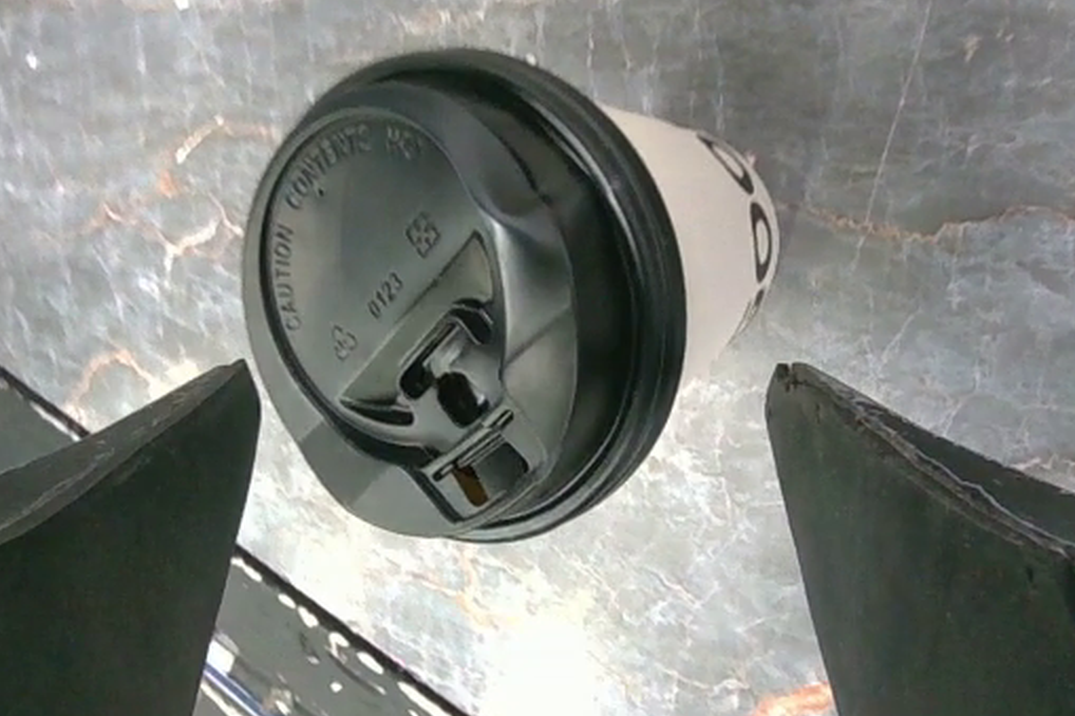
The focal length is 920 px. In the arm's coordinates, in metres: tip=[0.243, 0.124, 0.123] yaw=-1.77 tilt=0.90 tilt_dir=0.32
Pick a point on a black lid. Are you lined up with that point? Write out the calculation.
Black lid: at (465, 288)
Going straight down, the gripper lands at: (509, 384)
Gap right in the picture ≈ -0.004 m
Gap up in the picture ≈ 0.015 m
Picture right, in the arm's axes = (cos(yaw), sin(yaw)) = (cos(-1.77), sin(-1.77)) = (-0.198, -0.980)
Picture up, in the arm's axes = (-sin(yaw), cos(yaw)) = (0.980, -0.198)
Move = gap right × picture right + gap up × picture up = -0.004 × (-0.198, -0.980) + 0.015 × (0.980, -0.198) = (0.015, 0.001) m
Goal = tip + move = (0.243, 0.124) + (0.015, 0.001) = (0.258, 0.125) m
Distance to move = √(0.015² + 0.001²) = 0.015 m
Lined up (within 0.02 m)? 0.015 < 0.02, so yes
